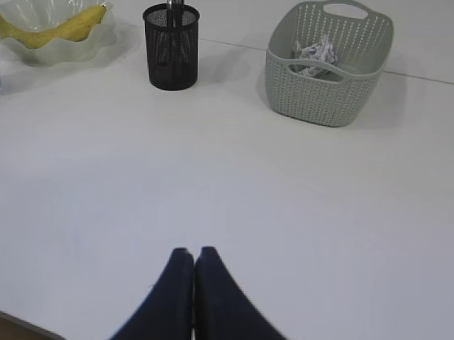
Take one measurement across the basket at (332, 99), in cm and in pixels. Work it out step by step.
Physical size ≈ 15.9 cm
Edges: (270, 41), (378, 77)
Size in the image = √((378 − 270)² + (77 − 41)²) = 114 px
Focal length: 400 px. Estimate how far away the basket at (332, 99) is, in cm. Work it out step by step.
Distance from the camera = focal length × physical size ÷ size in the image = 400 × 15.9 ÷ 114 = 55.8 cm
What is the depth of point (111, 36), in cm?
74.0
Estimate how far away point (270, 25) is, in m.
0.781
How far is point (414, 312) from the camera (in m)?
0.364
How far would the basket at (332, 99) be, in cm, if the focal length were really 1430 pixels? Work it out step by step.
Distance from the camera = focal length × physical size ÷ size in the image = 1430 × 15.9 ÷ 114 = 199.4 cm
